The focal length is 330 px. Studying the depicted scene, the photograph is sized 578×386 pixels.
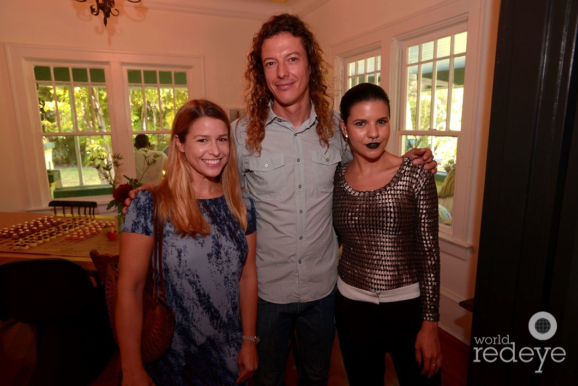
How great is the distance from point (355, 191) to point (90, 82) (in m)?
4.46

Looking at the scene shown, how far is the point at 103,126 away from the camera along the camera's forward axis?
181 inches

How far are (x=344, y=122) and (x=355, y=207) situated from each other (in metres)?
0.35

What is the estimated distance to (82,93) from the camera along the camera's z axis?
4418 millimetres

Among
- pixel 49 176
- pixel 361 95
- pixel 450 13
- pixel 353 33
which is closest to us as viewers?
pixel 361 95

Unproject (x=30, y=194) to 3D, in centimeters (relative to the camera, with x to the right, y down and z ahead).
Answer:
(-327, 1, 422)

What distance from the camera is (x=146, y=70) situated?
4.64 m

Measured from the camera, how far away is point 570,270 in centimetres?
68

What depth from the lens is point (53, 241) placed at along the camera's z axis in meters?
2.71

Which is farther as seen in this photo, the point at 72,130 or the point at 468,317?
the point at 72,130

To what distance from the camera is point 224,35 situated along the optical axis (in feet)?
16.0

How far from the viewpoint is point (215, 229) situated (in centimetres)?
122

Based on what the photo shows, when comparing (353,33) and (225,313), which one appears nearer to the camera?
(225,313)

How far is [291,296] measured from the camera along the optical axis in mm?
1418

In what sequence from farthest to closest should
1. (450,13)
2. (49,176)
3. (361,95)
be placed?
(49,176), (450,13), (361,95)

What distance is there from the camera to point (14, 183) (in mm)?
4152

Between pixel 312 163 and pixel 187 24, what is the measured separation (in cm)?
415

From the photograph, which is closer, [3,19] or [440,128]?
[440,128]

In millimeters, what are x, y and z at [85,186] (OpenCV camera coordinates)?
(-2885, -85, 4734)

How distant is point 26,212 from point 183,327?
4.26 m

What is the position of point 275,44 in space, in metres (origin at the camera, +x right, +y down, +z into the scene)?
(-0.06, -0.61, 1.38)

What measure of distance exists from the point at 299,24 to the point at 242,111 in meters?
3.81

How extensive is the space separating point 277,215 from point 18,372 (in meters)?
2.36
